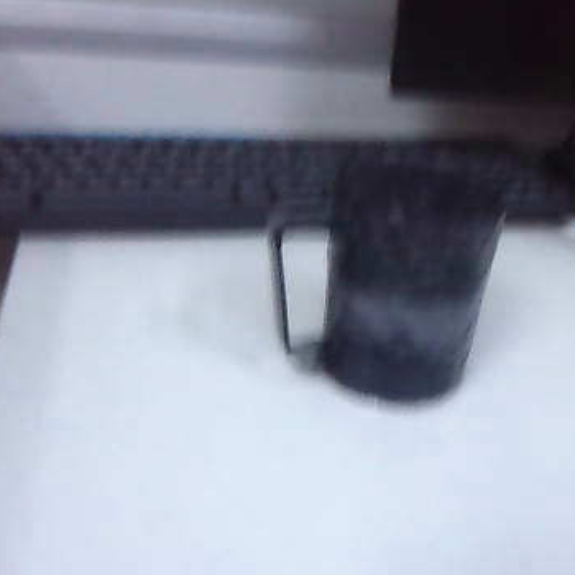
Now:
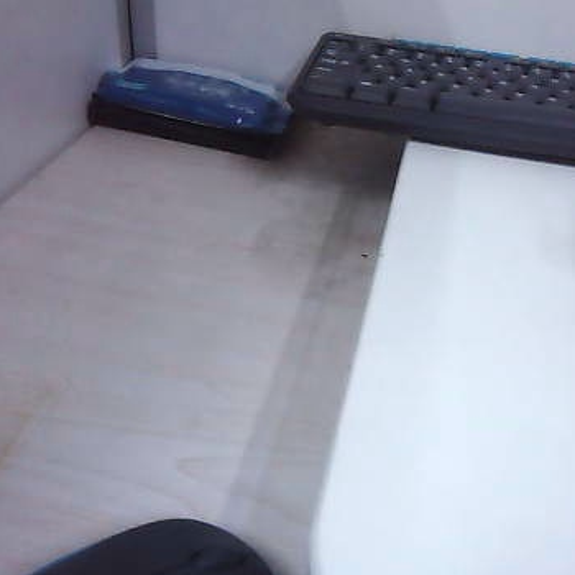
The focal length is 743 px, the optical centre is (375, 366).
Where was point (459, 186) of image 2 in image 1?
[73, 277]
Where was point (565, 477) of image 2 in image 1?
[158, 540]
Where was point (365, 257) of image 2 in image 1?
hidden
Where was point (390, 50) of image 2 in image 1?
out of view
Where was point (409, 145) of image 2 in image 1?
[23, 242]
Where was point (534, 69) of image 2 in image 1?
[145, 148]
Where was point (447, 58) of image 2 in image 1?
[55, 149]
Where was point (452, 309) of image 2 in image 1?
[59, 406]
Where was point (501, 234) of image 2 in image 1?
[114, 319]
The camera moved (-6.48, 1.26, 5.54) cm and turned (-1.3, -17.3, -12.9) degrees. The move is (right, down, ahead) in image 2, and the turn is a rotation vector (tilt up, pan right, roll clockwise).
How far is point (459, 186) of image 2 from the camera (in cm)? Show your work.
In image 1: (73, 277)
Lens distortion: small
Corrected for the turn = (73, 277) rotated by (1.3, 17.3, 12.9) degrees = (337, 229)
Disparity in x = 337 - 459 = -122 px
Pixels from centre = 337 - 375 = -38 px
Depth = (focal length × move right - pixels from centre × move ahead) / disparity = (743 × (-6.48) - (-38) × 5.54) / (-122) = (-4814.64 - (-210.52)) / (-122) = -4604.12 / (-122) = 37.7 cm
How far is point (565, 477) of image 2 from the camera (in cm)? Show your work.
In image 1: (158, 540)
Lens distortion: small
Corrected for the turn = (158, 540) rotated by (1.3, 17.3, 12.9) degrees = (357, 489)
Disparity in x = 357 - 565 = -208 px
Pixels from centre = 357 - 375 = -18 px
Depth = (focal length × move right - pixels from centre × move ahead) / disparity = (743 × (-6.48) - (-18) × 5.54) / (-208) = (-4814.64 - (-99.72)) / (-208) = -4714.92 / (-208) = 22.7 cm
